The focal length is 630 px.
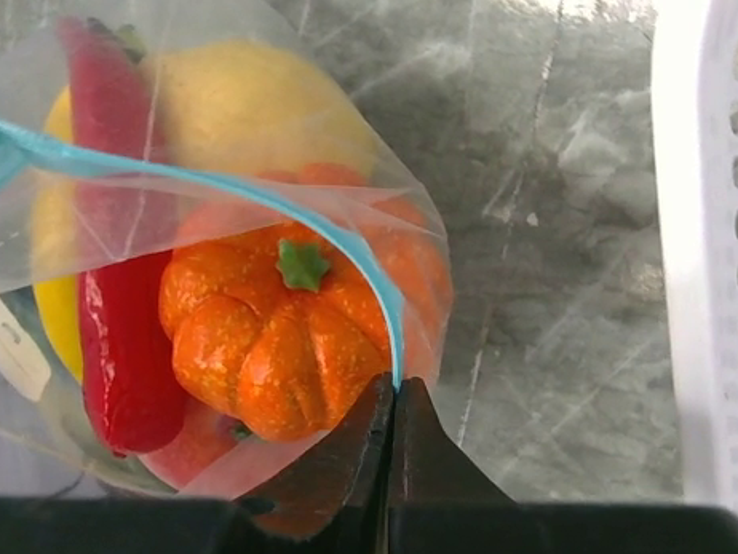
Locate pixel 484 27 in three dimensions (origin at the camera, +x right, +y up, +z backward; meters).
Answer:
(0.044, 0.095, -0.242)

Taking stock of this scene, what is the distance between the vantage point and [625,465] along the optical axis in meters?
0.24

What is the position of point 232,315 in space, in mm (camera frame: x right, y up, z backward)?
(-38, -11, -179)

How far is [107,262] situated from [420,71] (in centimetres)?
14.7

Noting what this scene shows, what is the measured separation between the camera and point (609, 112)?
0.22 meters

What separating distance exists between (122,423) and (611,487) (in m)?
0.19

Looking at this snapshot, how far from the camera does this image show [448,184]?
0.27m

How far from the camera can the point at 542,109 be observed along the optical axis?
0.23 meters

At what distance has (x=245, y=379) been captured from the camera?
0.573ft

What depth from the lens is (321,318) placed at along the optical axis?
178 millimetres

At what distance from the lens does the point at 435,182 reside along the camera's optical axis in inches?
10.72

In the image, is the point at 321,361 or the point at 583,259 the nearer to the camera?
the point at 321,361

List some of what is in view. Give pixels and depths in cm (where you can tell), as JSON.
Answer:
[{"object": "green stem", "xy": [302, 265], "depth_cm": 18.8}, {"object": "round yellow lemon", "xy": [256, 110], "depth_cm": 21.5}, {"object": "long red chili", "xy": [122, 300], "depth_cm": 19.5}, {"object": "clear plastic zip-top bag", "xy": [202, 125]}]

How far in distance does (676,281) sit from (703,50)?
0.05 meters

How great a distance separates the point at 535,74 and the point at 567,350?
0.351 feet

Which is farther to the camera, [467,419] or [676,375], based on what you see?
[467,419]

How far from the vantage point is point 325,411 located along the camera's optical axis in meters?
0.17

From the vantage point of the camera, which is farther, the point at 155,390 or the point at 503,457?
the point at 503,457
